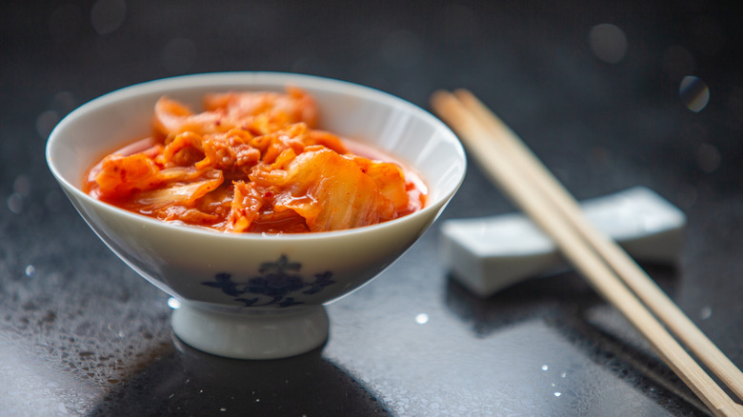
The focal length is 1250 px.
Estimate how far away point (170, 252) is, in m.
0.280
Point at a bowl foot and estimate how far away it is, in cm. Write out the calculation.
Position in the image: (252, 331)
Opposite edges: (172, 327), (327, 333)
Size in the image = sqrt((327 - 172)**2 + (333 - 327)**2) = 155 px
Real size ~ 3.9 cm
Depth = focal length * real size / size in the image = 1250 * 3.9 / 155 = 31.5 cm
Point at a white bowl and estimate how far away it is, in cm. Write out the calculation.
Position in the image: (255, 267)
Opposite edges: (84, 218), (444, 207)
Size in the image = sqrt((444 - 84)**2 + (218 - 207)**2) = 360 px
Real size ~ 8.8 cm
Depth = focal length * real size / size in the image = 1250 * 8.8 / 360 = 30.6 cm
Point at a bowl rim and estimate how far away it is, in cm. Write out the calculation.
Position in the image: (251, 80)
Opposite edges: (48, 137), (462, 148)
Size in the image = sqrt((462 - 48)**2 + (148 - 137)**2) = 414 px
Real size ~ 11.8 cm
Depth = focal length * real size / size in the image = 1250 * 11.8 / 414 = 35.6 cm
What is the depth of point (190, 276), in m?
0.286
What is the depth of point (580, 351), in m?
0.332
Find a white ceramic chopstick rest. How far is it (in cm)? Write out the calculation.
Position in the image: (537, 253)
Opposite edges: (442, 259), (684, 217)
Size in the image = sqrt((684 - 442)**2 + (259 - 217)**2) = 246 px
Real size ~ 7.3 cm
Depth = focal length * real size / size in the image = 1250 * 7.3 / 246 = 37.1 cm
